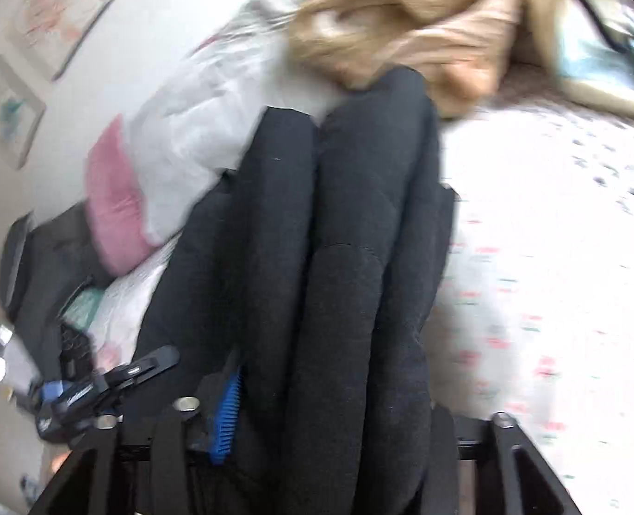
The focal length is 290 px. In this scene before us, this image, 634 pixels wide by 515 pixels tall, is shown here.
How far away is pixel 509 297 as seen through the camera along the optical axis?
0.628 ft

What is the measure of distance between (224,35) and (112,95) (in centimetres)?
69.0

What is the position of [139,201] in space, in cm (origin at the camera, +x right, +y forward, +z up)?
(-72.9, 101.2, 24.1)

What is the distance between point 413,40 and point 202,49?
2.826ft

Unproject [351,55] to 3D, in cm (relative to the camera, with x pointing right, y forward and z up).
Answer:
(8.4, 53.8, 46.7)

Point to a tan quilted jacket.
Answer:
(397, 29)

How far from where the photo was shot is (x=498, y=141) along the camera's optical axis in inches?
11.87

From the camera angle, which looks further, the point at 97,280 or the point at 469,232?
the point at 97,280

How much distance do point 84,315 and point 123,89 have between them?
1.241 metres

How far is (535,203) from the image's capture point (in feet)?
0.753

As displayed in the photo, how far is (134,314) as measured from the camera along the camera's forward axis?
0.737 metres

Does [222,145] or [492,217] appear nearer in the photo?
[492,217]

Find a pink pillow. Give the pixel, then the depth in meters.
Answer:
(119, 201), 1.021 meters

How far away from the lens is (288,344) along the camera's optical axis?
95 mm

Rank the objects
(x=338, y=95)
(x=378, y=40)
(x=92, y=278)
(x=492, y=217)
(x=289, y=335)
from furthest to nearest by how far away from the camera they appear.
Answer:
1. (x=92, y=278)
2. (x=338, y=95)
3. (x=378, y=40)
4. (x=492, y=217)
5. (x=289, y=335)

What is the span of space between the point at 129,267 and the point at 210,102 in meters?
0.871

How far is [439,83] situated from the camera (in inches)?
13.43

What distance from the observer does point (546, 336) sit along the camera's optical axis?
151mm

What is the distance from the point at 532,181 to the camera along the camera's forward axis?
243mm
